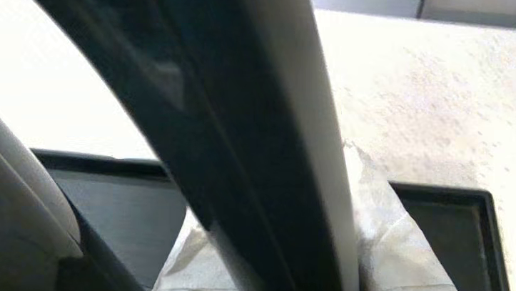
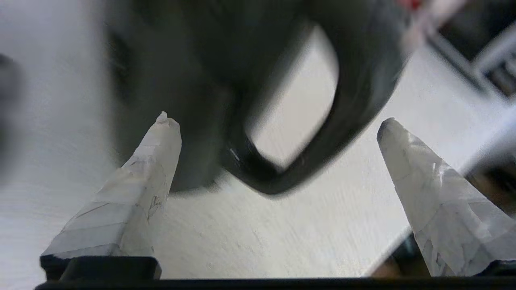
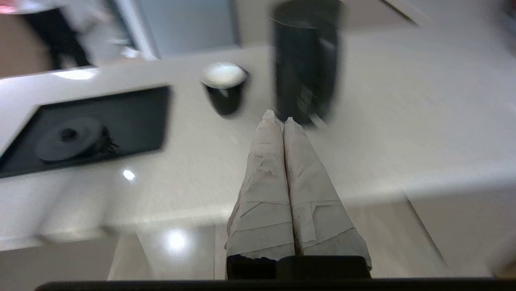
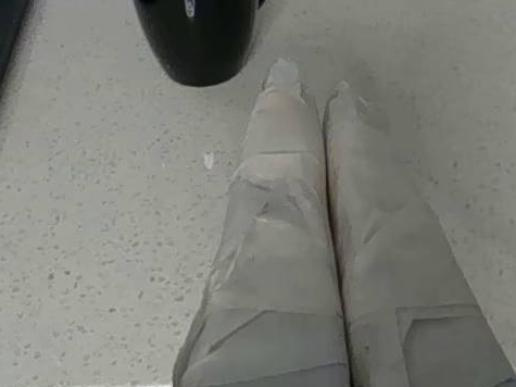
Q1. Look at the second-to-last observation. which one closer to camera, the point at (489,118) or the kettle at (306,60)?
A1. The kettle at (306,60)

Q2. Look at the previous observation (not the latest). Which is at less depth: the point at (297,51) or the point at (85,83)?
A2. The point at (297,51)

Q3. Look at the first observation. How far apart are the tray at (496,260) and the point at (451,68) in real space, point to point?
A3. 19.8 centimetres

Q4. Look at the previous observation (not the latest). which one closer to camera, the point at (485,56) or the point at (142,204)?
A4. The point at (142,204)

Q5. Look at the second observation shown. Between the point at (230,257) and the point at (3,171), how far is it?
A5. 20.0 centimetres

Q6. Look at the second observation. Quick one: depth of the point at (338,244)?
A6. 29.4 centimetres

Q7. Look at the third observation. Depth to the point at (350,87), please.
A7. 65.4 centimetres

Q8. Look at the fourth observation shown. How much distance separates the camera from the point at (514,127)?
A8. 45.9 centimetres

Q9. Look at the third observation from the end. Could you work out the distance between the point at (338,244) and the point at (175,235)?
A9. 18.0 centimetres

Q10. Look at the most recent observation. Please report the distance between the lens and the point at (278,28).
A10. 55.6 centimetres

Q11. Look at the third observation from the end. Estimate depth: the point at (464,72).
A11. 69.1 centimetres

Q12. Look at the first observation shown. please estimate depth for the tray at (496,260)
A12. 26.6 centimetres

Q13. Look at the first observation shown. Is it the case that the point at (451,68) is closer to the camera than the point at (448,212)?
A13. Nope

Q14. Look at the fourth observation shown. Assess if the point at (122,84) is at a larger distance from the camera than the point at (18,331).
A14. Yep

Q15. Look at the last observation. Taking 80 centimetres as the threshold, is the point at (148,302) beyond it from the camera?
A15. Nope

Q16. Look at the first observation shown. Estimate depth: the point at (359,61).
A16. 42.1 centimetres

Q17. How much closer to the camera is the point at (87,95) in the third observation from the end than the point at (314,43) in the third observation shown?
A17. 16.1 centimetres

